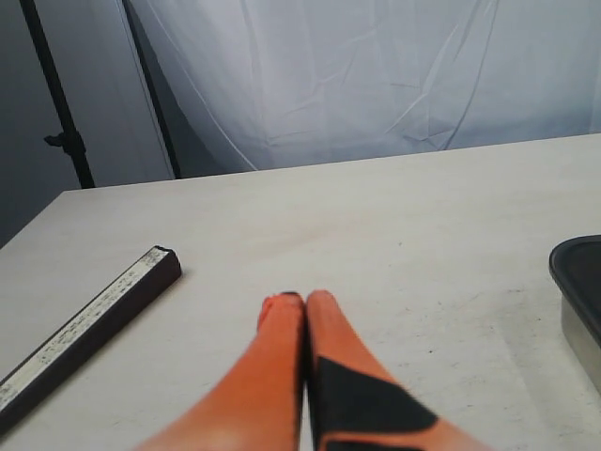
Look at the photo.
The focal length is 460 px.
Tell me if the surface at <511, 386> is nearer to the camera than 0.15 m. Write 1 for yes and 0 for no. 0
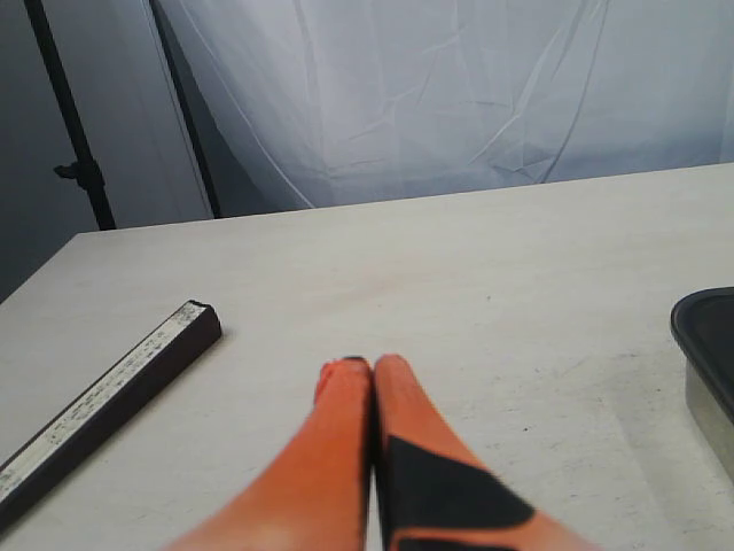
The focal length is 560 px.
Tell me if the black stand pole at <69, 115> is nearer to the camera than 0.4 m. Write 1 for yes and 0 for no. 0
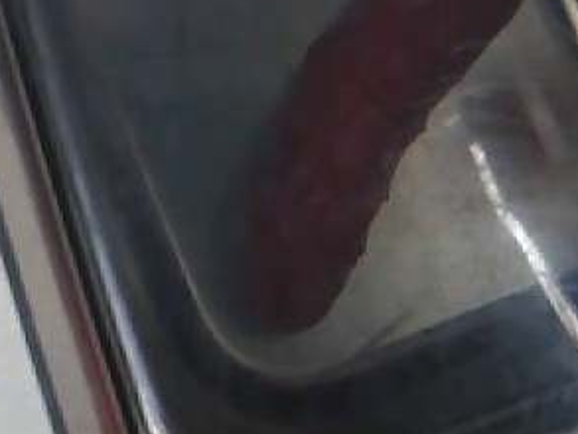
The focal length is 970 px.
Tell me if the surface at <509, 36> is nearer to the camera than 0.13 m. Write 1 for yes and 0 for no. 0
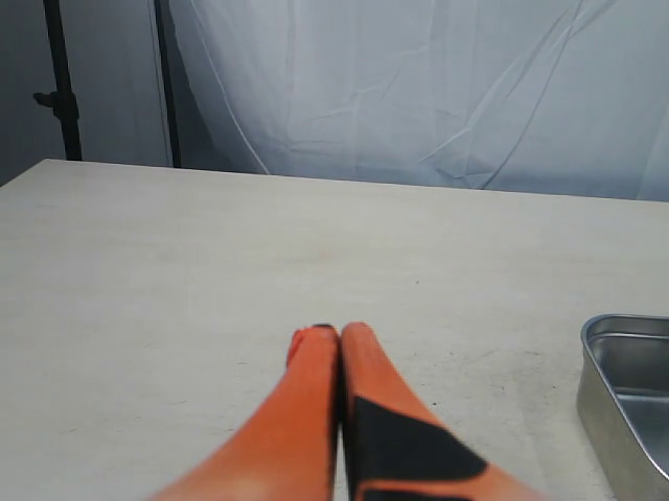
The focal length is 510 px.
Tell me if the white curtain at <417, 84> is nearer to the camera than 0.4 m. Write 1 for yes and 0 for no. 0
